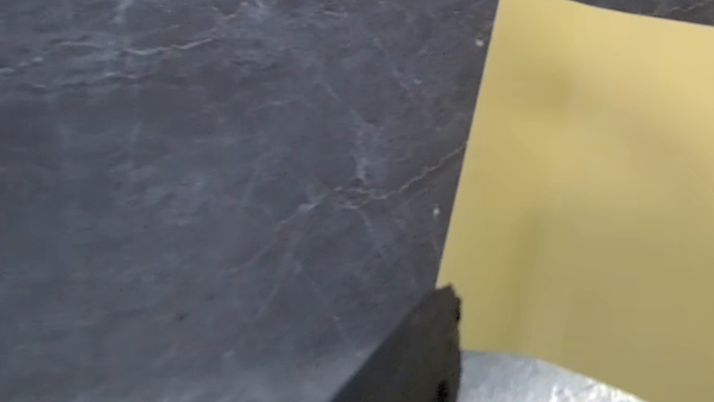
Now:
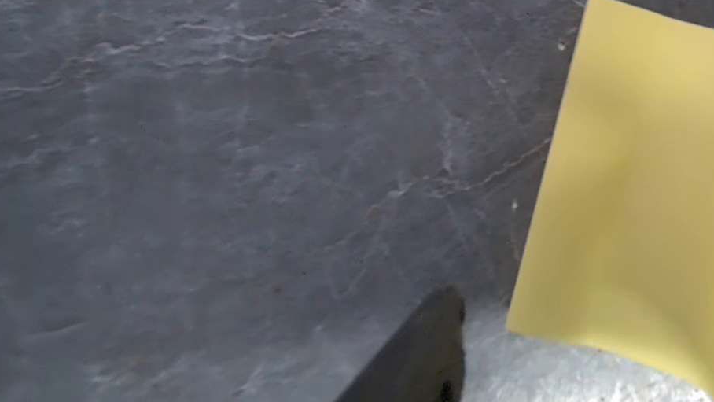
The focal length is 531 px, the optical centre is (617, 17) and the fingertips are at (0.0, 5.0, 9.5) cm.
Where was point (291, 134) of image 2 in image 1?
[188, 151]
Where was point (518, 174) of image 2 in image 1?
[438, 178]
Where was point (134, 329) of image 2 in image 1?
[24, 370]
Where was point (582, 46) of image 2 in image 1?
[495, 41]
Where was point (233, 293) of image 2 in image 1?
[132, 323]
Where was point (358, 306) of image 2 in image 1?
[272, 328]
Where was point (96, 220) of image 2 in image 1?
out of view
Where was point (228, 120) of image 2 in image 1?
[118, 141]
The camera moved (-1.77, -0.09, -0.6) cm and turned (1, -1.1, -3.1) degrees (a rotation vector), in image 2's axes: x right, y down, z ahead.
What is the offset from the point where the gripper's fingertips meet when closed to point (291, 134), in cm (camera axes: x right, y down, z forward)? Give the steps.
In image 1: (188, 151)
Lens distortion: small
Without the rotation = (188, 151) rotated by (-1, 1.1, 3.1) degrees = (196, 136)
Parallax in x = 196 - 291 = -95 px
Pixels from centre = 196 - 617 = -421 px
Depth = (focal length * move right - pixels from centre * move ahead) / parallax = (531 * (-1.77) - (-421) * (-0.6)) / (-95) = (-939.87 - 252.6) / (-95) = -1192.47 / (-95) = 12.6 cm
Right of the camera ~ -7.8 cm
Down from the camera ~ 2.6 cm
Offset = (right, down, depth) - fingertips = (-7.8, 2.6, 12.6) - (0.0, 5.0, 9.5) = (-7.8, -2.4, 3.1) cm
Between the fingers? no
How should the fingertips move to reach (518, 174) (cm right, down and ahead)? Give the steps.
In image 1: (438, 178)
Lens distortion: small
Without the rotation = (438, 178) rotated by (-1, 1.1, 3.1) degrees = (440, 177)
Parallax in x = 440 - 518 = -78 px
Pixels from centre = 440 - 617 = -177 px
Depth = (focal length * move right - pixels from centre * move ahead) / parallax = (531 * (-1.77) - (-177) * (-0.6)) / (-78) = (-939.87 - 106.2) / (-78) = -1046.07 / (-78) = 13.4 cm
Right of the camera ~ -2.5 cm
Down from the camera ~ 3.7 cm
Offset = (right, down, depth) - fingertips = (-2.5, 3.7, 13.4) - (0.0, 5.0, 9.5) = (-2.5, -1.3, 3.9) cm
Between the fingers? no
